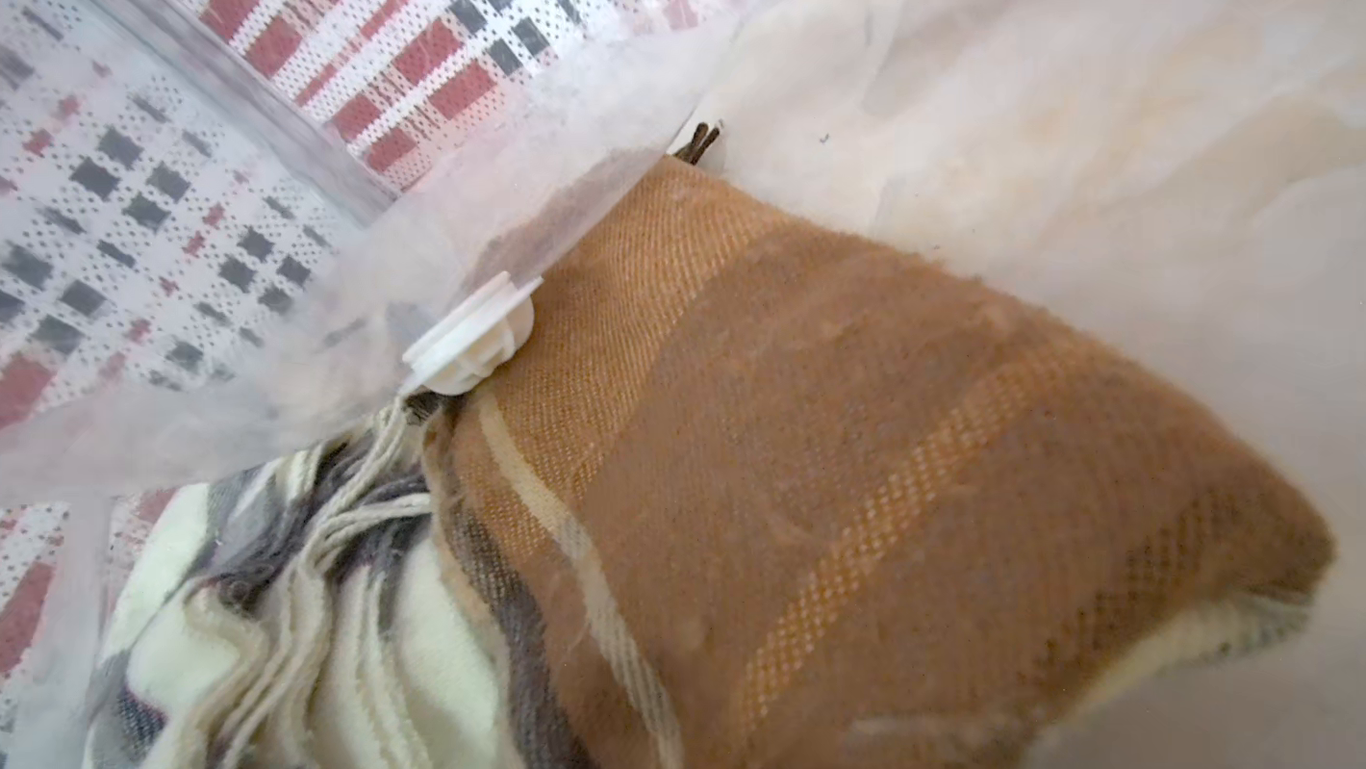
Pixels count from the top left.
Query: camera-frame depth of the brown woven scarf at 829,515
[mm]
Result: Approx. 105 mm
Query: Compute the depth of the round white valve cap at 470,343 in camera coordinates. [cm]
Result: Approx. 18.7 cm
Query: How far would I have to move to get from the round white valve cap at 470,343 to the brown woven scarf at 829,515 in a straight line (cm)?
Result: Approx. 12.5 cm
